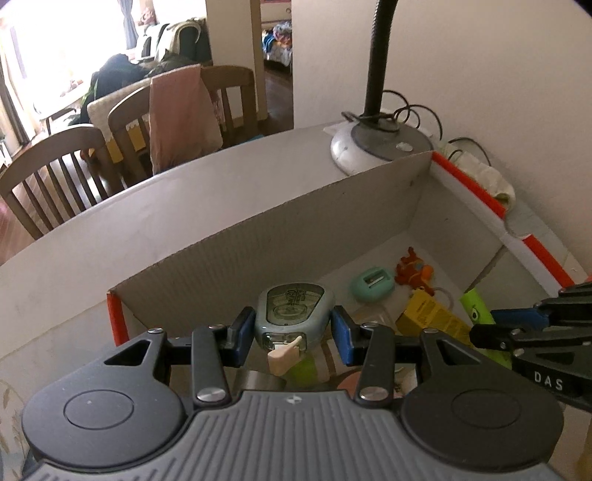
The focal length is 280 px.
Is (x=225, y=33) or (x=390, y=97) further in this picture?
(x=225, y=33)

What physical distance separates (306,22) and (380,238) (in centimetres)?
75.3

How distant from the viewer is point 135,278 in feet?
0.458

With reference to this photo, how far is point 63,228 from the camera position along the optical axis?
1.037 ft

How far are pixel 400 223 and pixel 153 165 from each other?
0.754 metres

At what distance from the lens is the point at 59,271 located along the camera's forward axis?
0.884ft

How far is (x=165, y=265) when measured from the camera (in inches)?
5.85

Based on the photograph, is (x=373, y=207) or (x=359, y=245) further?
(x=359, y=245)

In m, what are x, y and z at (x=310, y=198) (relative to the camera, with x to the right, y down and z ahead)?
(0.012, -0.032, 0.179)

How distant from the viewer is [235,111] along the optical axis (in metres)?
1.845

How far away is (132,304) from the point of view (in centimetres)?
14.7

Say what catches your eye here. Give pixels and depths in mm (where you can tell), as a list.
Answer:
- counter stand wooden chairs [48, 174]
- pink cloth [181, 115]: 684 mm

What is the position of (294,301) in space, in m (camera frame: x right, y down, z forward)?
(0.001, 0.028, 0.143)

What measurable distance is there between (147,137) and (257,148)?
0.526 metres

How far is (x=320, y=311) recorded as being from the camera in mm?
136

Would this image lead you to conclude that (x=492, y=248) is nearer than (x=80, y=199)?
Yes

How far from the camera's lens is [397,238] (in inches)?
11.14

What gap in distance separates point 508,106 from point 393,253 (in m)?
0.369
